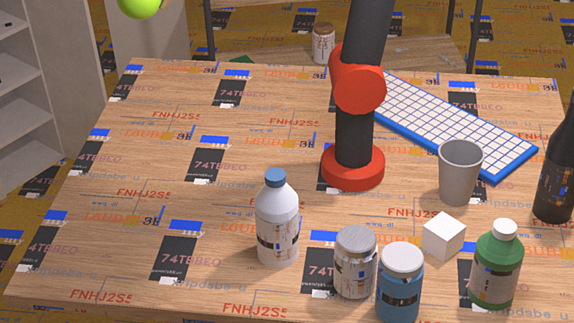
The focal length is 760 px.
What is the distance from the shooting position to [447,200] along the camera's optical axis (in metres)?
1.228

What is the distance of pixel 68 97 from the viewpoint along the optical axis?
250.1cm

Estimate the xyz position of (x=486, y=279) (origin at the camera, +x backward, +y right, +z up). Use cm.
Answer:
(-103.3, 27.0, -15.9)

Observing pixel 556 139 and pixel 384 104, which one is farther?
pixel 384 104

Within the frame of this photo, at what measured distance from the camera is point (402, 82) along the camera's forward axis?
58.52 inches

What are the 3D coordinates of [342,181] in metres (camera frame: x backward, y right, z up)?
(-1.251, 0.092, -0.033)

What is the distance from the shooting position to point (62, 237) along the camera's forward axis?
3.928 feet

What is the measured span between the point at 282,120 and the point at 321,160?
0.177 m

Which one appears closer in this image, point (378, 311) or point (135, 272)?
point (378, 311)

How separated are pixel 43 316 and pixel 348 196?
1.255 meters

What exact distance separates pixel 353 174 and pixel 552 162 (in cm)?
30.6

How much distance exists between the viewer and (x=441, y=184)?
1.219 meters

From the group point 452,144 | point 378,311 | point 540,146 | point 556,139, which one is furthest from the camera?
point 540,146

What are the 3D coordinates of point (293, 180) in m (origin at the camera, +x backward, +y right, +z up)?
(-1.293, 0.011, -0.032)

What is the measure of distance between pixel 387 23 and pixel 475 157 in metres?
0.273

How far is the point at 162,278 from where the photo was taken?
3.694 feet

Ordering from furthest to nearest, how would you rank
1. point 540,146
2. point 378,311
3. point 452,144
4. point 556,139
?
point 540,146
point 452,144
point 556,139
point 378,311

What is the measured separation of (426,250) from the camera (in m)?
1.157

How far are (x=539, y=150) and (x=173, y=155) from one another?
25.29 inches

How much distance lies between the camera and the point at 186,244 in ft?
3.869

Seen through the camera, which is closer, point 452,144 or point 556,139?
point 556,139

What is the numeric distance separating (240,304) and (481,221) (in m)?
0.406

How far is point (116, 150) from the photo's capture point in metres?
1.368
